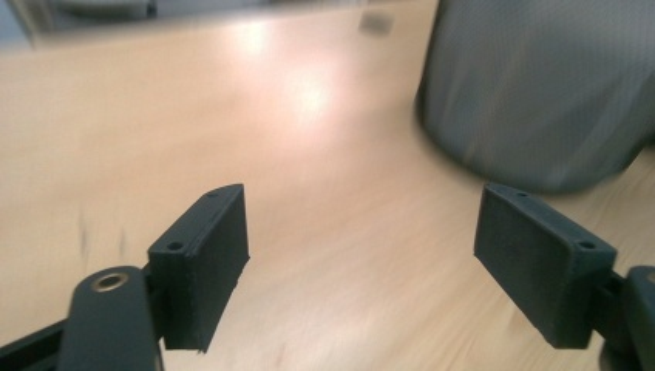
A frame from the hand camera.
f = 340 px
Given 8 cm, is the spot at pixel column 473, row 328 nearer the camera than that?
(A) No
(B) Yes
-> A
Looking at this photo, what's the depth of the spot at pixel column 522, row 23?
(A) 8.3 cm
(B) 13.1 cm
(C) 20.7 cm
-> C
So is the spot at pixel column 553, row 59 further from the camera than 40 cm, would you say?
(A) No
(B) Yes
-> A
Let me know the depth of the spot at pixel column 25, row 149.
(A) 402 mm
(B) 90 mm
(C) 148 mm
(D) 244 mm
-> D
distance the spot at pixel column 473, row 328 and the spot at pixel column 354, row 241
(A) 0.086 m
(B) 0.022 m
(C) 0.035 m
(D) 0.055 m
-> A
